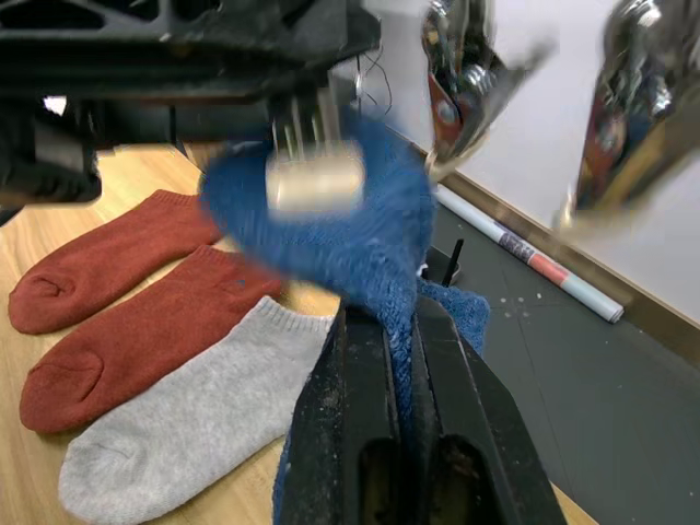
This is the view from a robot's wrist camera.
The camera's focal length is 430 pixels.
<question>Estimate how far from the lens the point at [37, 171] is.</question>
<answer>3.9 inches</answer>
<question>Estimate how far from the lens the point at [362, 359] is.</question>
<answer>2.7 inches</answer>
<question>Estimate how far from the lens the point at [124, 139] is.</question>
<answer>4.8 inches</answer>
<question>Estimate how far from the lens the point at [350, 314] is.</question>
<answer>3.0 inches</answer>
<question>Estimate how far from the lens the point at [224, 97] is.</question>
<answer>3.3 inches</answer>
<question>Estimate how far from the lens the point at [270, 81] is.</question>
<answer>3.3 inches</answer>
